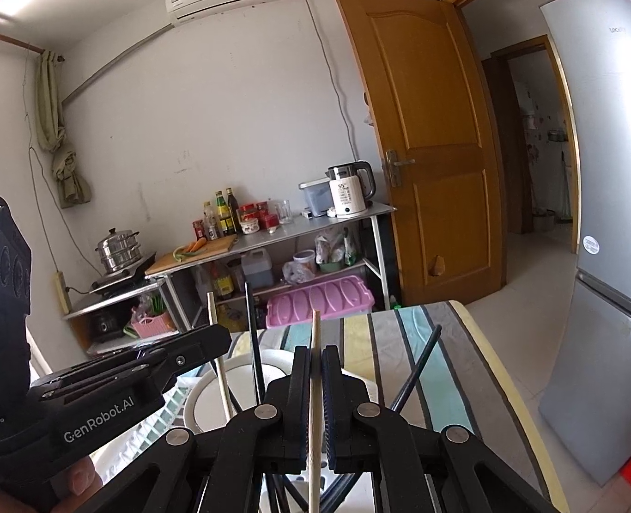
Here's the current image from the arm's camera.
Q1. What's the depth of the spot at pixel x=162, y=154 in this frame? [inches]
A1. 58.7 in

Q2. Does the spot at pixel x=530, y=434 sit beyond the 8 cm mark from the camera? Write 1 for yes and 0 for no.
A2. 1

